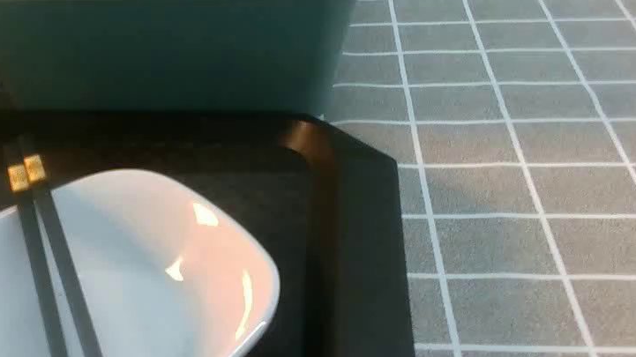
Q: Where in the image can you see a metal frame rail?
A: I don't see a metal frame rail.
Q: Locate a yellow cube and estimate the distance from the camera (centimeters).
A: There isn't a yellow cube in this view.
Q: If you stretched a string from the counter at (554,159) straight to pixel (71,315), how long would it be?
A: roughly 24.2 cm
Q: How distant is pixel (225,22) from pixel (617,240)?
A: Somewhere around 19.8 cm.
Q: depth of pixel (202,345)
A: The depth is 27.9 cm.
